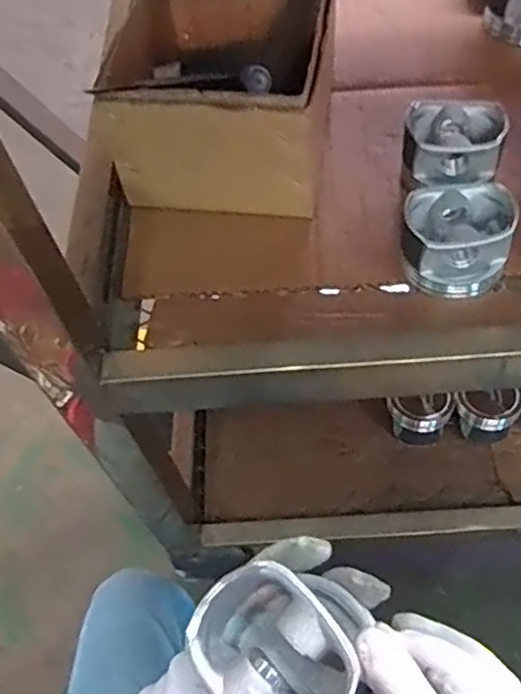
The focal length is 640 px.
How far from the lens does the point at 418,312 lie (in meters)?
0.441

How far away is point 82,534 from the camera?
1.220 meters

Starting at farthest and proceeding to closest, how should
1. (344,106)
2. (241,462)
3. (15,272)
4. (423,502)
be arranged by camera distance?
(241,462) → (423,502) → (344,106) → (15,272)

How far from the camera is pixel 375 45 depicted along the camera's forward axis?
66.0cm

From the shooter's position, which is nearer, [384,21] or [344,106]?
[344,106]

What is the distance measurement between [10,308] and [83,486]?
98.1 centimetres

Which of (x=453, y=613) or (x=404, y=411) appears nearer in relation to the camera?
(x=404, y=411)

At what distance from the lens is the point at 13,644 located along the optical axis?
1130mm

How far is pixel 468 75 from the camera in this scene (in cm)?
63.7

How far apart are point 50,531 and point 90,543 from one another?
0.290 feet

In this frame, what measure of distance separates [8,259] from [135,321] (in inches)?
6.28

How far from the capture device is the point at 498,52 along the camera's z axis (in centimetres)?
64.5

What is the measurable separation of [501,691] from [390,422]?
508mm

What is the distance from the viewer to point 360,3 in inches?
27.49

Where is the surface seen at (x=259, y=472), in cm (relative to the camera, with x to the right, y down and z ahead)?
(-0.1, 14.9, 74.2)

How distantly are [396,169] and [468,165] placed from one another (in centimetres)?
6.3

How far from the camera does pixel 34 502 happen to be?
127.4cm

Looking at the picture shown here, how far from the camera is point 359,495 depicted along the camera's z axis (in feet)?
2.290

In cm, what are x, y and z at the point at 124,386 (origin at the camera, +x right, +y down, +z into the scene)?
(-8.4, 2.7, 41.5)

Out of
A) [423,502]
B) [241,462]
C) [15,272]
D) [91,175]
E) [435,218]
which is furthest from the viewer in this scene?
[241,462]

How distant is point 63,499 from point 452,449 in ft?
2.763

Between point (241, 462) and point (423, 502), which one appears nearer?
point (423, 502)

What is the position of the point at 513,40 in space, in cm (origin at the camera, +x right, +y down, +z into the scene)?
(24.5, -28.9, 64.8)
